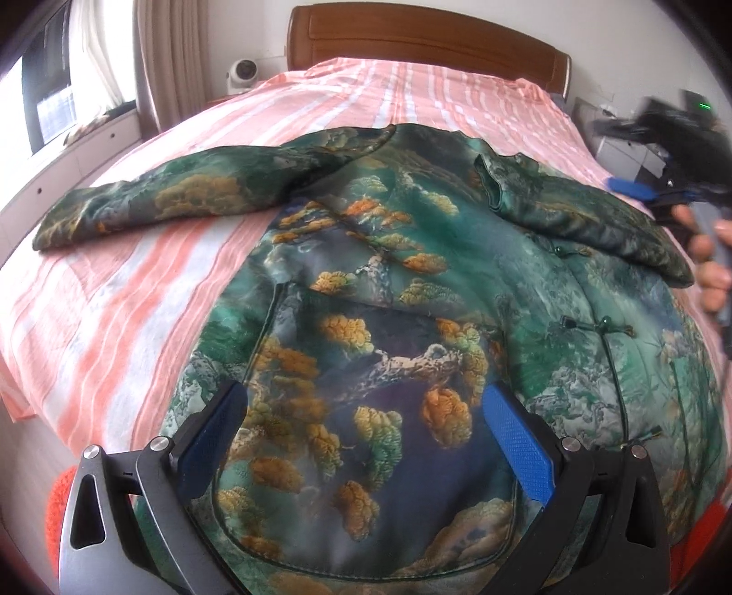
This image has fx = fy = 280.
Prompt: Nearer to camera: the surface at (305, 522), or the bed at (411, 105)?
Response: The surface at (305, 522) is nearer the lens.

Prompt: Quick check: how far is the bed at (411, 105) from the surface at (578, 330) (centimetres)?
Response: Just about 90.6 centimetres.

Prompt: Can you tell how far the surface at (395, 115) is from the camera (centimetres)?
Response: That's 63.7 centimetres.

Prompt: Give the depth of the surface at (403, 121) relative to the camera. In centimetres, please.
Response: The depth is 59.5 centimetres.

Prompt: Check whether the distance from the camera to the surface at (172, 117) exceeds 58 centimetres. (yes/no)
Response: yes

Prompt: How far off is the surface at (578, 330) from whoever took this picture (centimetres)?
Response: Looks like 15.7 centimetres.

